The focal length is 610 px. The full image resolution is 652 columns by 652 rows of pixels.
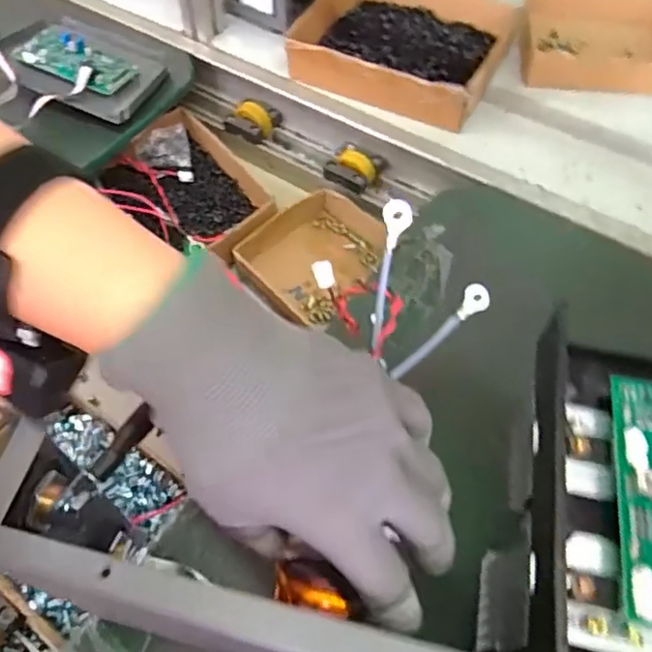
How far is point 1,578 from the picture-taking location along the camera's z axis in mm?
460

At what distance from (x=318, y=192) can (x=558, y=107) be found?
0.982ft

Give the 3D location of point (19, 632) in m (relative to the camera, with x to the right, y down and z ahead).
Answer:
(-0.234, 0.233, 0.454)

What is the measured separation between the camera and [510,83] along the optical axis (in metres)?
0.724

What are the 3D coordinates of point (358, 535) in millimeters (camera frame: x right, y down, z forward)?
(12, 78, 233)

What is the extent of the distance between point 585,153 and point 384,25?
0.959 ft

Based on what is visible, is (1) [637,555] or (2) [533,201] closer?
(1) [637,555]

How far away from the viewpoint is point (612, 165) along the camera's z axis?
25.35 inches

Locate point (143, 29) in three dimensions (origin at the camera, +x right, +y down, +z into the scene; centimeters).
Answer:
(-24.9, -40.4, 79.6)

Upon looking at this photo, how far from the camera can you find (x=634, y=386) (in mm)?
321

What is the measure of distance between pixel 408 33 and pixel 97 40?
386 millimetres

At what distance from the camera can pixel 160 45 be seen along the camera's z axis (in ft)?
2.486

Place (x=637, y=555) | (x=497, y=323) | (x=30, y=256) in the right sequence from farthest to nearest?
(x=497, y=323)
(x=637, y=555)
(x=30, y=256)

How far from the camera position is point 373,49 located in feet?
2.400

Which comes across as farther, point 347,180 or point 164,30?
point 164,30

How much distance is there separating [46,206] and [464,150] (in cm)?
54.4

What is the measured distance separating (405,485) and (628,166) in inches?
20.97

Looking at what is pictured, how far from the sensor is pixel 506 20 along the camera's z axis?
2.360 feet

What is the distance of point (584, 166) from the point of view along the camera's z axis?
64.6 cm

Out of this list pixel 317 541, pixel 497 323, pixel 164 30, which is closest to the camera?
pixel 317 541

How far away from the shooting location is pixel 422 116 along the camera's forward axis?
679mm

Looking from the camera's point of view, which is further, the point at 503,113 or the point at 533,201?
the point at 503,113

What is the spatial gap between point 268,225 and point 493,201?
24.5 centimetres
